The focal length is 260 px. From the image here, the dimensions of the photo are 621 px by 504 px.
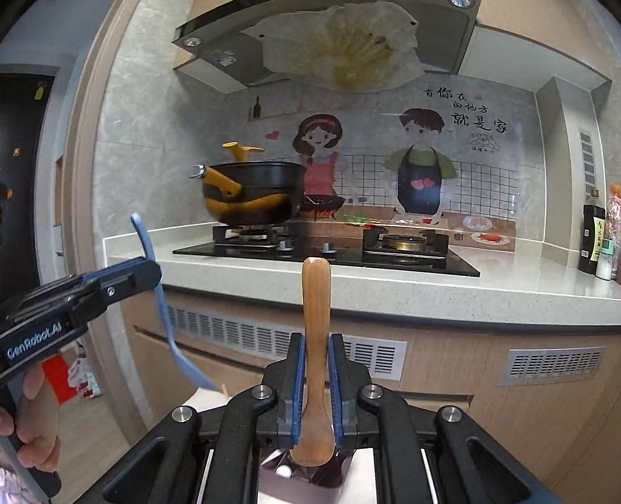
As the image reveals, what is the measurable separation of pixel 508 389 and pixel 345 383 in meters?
0.459

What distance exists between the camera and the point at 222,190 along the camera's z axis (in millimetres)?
555

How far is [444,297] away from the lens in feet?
1.053

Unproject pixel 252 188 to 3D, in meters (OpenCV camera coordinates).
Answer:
(-0.137, -0.153, 0.598)

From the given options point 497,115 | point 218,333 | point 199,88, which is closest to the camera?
point 218,333

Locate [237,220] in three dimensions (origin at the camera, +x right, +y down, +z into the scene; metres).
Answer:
(-0.188, -0.082, 0.653)

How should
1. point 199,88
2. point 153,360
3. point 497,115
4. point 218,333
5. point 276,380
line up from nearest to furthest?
1. point 276,380
2. point 218,333
3. point 153,360
4. point 497,115
5. point 199,88

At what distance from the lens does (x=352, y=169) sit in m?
0.896

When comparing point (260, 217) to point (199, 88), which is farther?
point (199, 88)

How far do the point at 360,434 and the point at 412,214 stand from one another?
87.9 centimetres

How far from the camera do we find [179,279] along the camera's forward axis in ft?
1.538

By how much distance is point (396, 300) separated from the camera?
1.129 ft

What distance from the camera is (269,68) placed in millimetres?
759

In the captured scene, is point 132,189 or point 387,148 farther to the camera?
point 387,148

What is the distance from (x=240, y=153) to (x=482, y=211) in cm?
79.1

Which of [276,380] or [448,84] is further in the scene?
[448,84]

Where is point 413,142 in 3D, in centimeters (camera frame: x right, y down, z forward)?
(35.8, -39.2, 80.9)

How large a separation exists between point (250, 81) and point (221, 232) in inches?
27.24

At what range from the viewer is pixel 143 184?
0.687m

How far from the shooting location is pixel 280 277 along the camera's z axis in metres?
0.396

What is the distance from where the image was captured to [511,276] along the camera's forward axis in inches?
14.36

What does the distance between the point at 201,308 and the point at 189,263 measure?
10.2 centimetres

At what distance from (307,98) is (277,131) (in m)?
0.182
